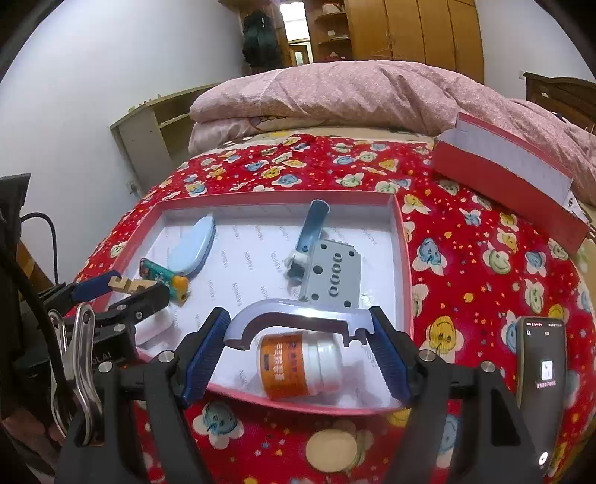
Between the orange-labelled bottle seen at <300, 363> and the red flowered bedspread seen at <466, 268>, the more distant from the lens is the red flowered bedspread.
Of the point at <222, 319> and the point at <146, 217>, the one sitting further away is the point at <146, 217>.
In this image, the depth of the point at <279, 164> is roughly 37.1 cm.
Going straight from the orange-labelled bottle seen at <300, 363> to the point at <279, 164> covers 33.5 cm.
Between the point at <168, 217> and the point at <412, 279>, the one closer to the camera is the point at <412, 279>.
